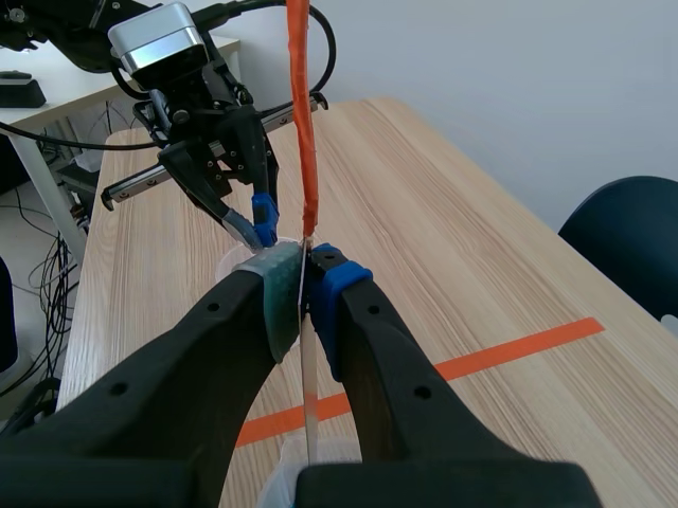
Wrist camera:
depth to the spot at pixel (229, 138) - 28.2 cm
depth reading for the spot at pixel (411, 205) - 60.2 cm
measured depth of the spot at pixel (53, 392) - 70.8 cm
